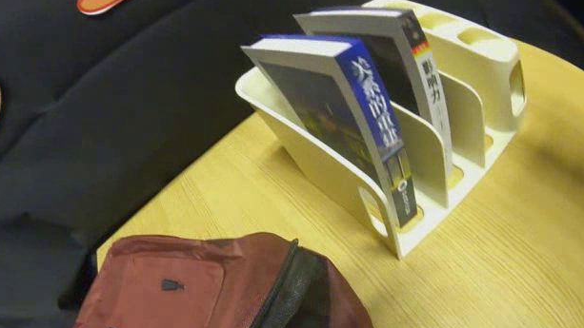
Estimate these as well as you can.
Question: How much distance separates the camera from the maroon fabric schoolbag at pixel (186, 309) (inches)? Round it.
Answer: 11 in

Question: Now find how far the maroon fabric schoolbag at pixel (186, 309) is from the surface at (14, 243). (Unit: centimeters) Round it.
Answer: 50 cm

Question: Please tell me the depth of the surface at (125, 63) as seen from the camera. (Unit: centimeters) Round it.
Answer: 42 cm

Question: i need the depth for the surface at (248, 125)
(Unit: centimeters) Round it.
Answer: 64 cm

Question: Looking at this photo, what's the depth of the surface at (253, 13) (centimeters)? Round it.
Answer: 51 cm

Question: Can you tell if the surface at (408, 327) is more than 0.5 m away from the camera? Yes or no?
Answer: No

